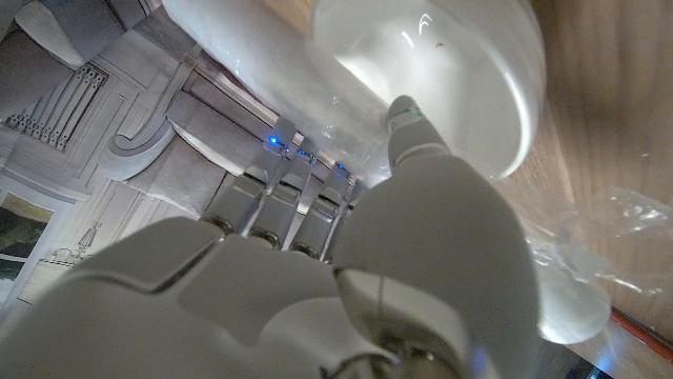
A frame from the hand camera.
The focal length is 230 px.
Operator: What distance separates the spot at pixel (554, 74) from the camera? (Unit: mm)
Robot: about 116 millimeters
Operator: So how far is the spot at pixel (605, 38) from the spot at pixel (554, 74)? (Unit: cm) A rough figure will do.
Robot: about 2 centimeters
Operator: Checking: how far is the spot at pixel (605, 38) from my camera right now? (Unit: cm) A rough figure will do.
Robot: about 9 centimeters
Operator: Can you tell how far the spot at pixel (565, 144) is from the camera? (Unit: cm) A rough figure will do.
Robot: about 14 centimeters
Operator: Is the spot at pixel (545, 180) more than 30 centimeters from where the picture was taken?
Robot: no
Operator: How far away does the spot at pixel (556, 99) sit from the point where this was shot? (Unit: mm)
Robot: about 126 millimeters
